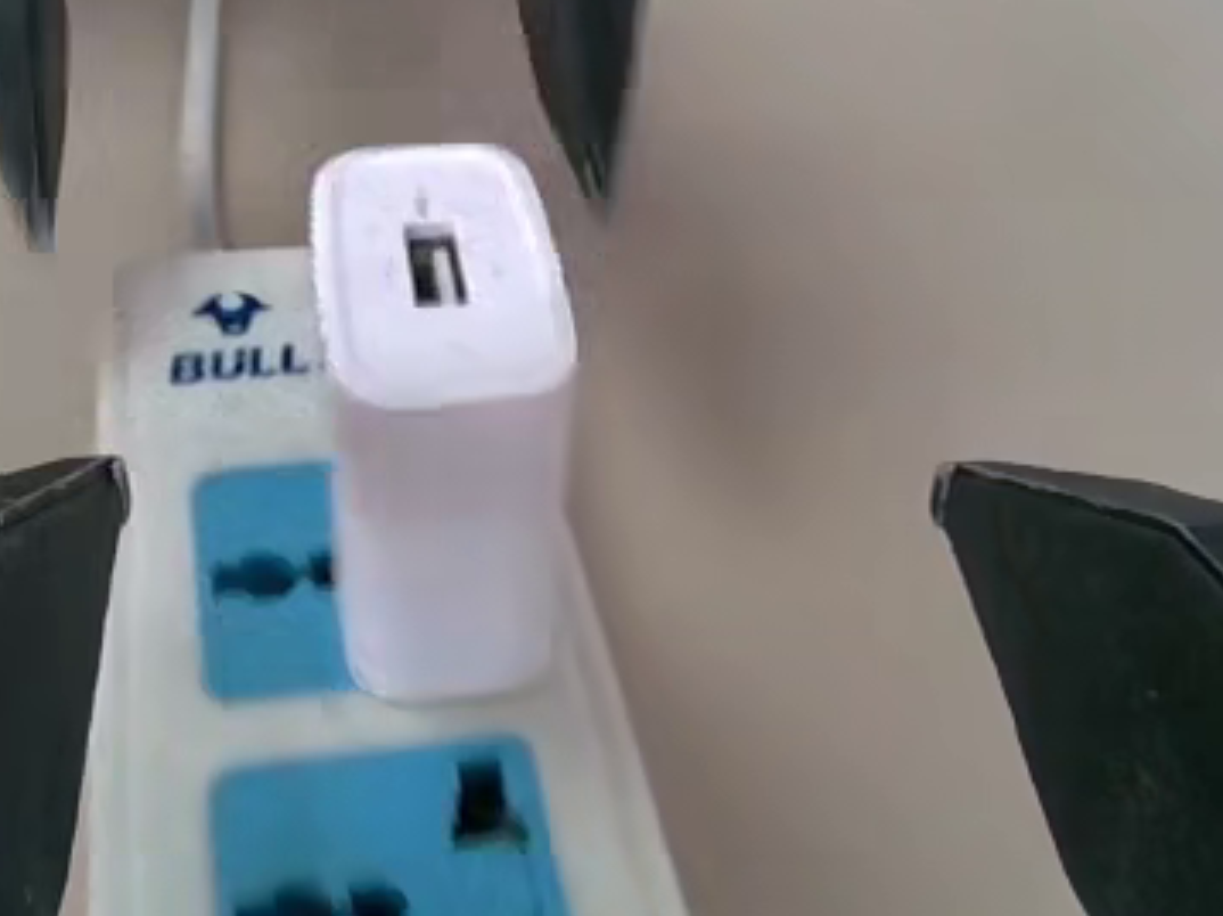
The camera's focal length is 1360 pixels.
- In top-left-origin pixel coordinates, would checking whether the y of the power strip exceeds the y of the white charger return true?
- Yes
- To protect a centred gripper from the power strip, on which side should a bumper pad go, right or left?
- Left
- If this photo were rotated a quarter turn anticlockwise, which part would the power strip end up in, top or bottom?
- Bottom
